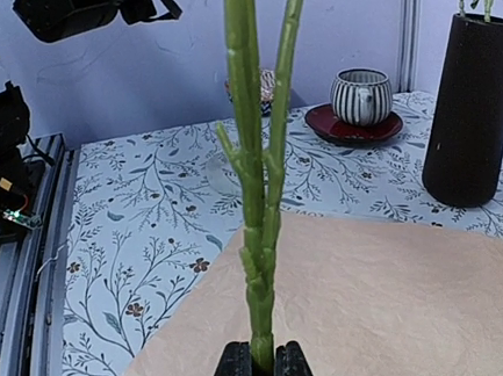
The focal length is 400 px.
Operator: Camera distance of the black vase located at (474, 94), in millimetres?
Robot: 363 mm
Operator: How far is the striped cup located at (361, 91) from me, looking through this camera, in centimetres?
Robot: 56.7 cm
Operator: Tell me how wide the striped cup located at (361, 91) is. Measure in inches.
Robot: 3.8 in
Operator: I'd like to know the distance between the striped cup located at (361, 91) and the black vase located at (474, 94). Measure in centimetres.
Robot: 21.8 cm
